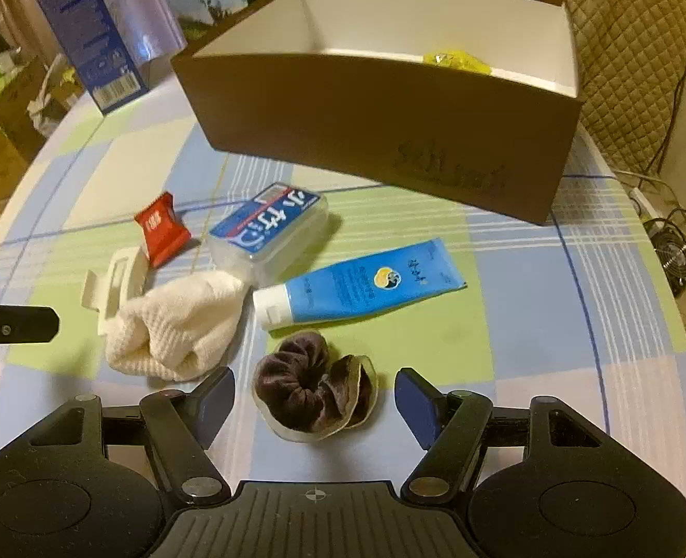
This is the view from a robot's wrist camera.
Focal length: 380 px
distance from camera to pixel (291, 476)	0.20 m
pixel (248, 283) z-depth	0.27 m
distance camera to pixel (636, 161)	0.66 m
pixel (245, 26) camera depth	0.36 m
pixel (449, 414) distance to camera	0.09 m
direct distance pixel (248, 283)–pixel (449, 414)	0.20 m
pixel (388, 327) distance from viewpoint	0.25 m
